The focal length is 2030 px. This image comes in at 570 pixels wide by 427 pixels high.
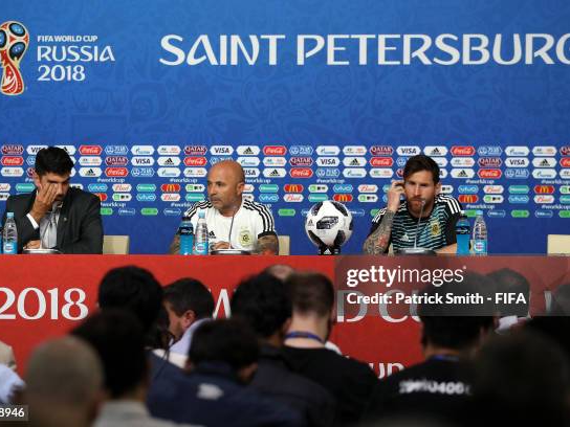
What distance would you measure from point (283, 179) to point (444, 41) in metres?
1.39

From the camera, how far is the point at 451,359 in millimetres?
5287

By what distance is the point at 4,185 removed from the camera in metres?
13.6

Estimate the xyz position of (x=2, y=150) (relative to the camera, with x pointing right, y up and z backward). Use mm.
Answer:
(-1898, 426, -13641)

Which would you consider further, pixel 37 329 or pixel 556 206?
pixel 556 206

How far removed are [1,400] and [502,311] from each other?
2697 millimetres

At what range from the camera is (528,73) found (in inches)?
521

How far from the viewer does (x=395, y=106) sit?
43.9 ft

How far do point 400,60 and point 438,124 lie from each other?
487 millimetres

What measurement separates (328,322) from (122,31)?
7.61 metres

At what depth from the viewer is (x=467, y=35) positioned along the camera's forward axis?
43.4 feet

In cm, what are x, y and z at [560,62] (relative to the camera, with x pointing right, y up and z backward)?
(179, 98, -1320)

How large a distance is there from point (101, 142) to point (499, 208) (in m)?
2.69

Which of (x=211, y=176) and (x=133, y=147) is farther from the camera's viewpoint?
(x=133, y=147)

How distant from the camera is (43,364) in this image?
11.3 feet

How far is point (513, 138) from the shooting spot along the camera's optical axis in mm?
13209

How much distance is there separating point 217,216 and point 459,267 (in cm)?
265

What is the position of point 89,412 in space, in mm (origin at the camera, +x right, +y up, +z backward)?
(-336, -344, -3495)

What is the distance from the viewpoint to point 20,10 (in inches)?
540

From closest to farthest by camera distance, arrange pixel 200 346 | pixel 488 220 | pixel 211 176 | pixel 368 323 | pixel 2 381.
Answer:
pixel 200 346
pixel 2 381
pixel 368 323
pixel 211 176
pixel 488 220

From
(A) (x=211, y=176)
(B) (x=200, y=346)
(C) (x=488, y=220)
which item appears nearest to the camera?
(B) (x=200, y=346)

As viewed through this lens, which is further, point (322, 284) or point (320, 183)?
point (320, 183)

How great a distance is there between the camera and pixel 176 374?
15.8 feet
